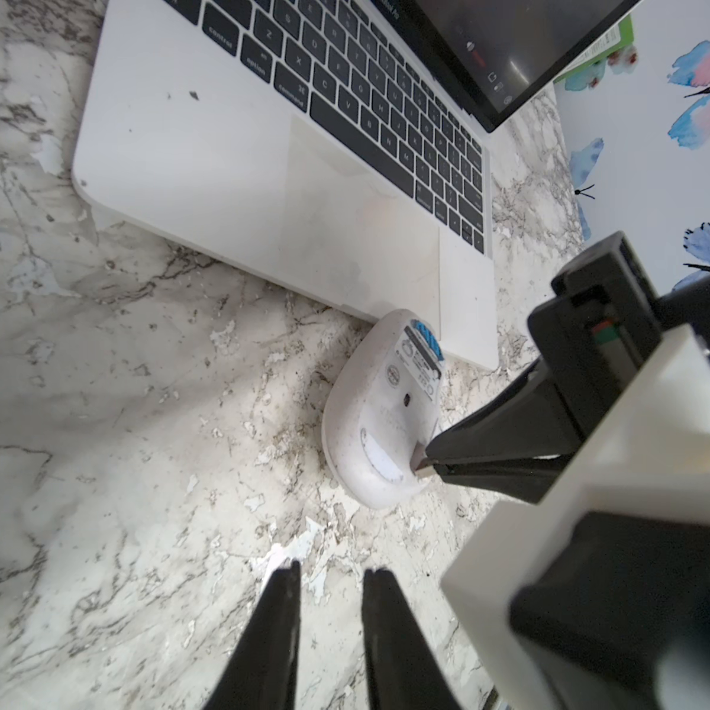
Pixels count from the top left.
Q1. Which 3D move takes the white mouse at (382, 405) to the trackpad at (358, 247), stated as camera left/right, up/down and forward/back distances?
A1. left: 8mm / up: 82mm / forward: 46mm

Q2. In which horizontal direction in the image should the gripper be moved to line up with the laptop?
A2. left

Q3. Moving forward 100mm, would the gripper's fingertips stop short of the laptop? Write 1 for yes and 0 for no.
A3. 1

